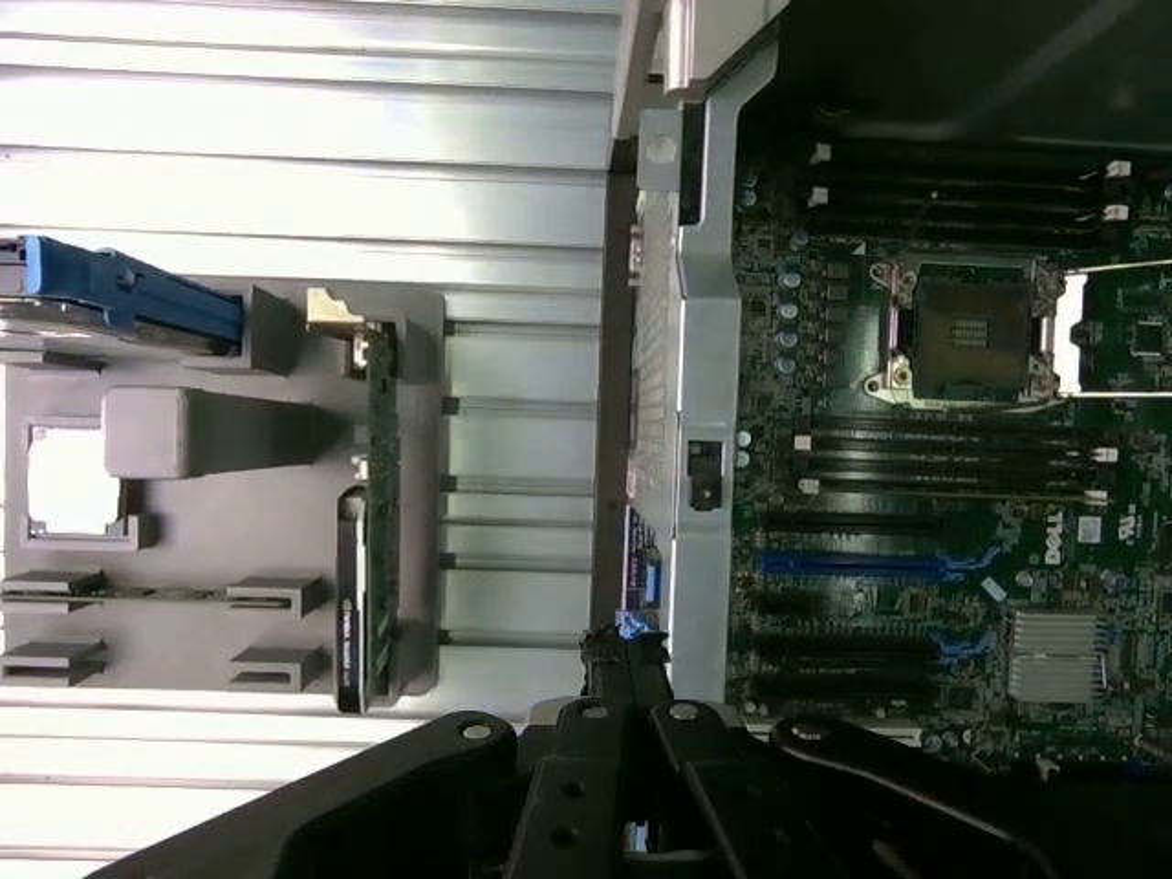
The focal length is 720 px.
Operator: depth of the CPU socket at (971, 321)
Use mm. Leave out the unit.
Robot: 350
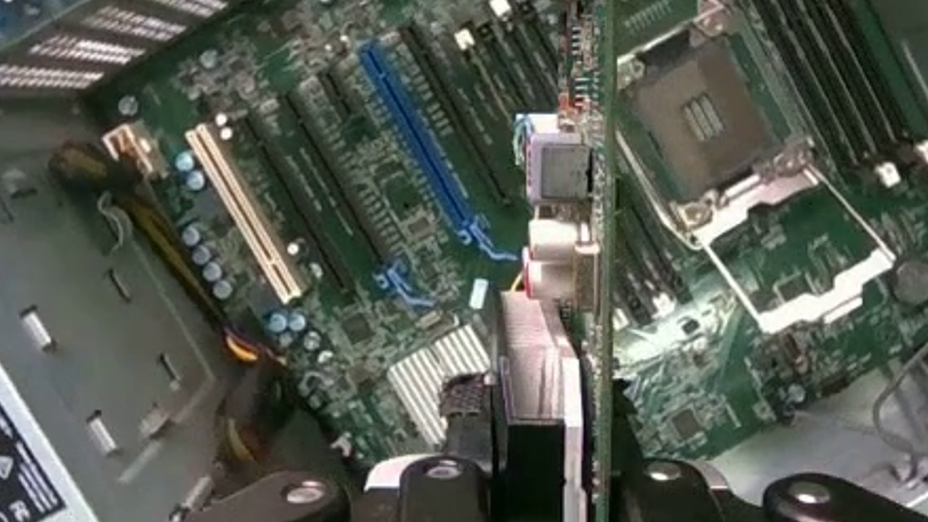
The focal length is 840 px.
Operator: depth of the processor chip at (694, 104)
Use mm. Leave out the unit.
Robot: 374
